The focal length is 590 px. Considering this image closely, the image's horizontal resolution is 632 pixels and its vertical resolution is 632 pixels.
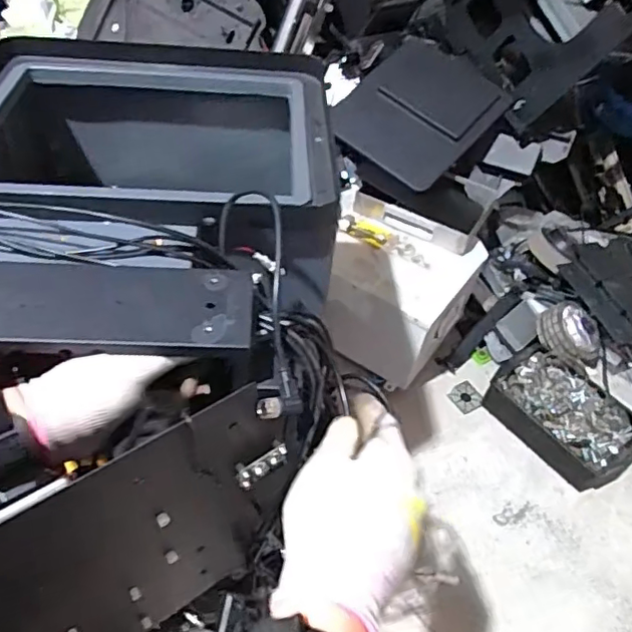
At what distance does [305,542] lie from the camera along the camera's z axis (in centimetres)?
33.4

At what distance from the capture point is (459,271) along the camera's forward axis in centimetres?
111.8

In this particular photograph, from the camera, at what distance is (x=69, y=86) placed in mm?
715

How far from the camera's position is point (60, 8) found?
89.03 inches

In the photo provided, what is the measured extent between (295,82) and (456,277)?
51.5 cm

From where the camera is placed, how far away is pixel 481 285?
4.233 ft

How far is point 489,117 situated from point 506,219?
28.0cm

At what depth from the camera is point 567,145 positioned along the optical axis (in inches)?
52.29

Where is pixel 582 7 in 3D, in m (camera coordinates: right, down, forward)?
(0.559, -0.648, 1.273)

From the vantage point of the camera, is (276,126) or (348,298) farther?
(348,298)

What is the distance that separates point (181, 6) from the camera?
163.4cm

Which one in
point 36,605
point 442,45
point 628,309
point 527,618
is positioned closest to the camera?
point 36,605

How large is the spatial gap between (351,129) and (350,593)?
42.70 inches

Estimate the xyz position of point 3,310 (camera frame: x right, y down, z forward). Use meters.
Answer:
(-0.217, -0.004, 0.404)

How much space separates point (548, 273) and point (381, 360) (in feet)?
1.639

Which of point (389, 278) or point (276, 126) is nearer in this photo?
point (276, 126)

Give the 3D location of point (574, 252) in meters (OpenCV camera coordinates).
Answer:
(0.557, -0.137, 1.298)

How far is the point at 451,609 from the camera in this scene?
88.0cm

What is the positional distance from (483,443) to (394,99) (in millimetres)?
740

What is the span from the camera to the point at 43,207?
1.550ft

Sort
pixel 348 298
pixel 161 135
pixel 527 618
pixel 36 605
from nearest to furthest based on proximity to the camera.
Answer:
pixel 36 605 < pixel 161 135 < pixel 527 618 < pixel 348 298

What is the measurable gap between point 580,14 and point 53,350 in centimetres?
134.5
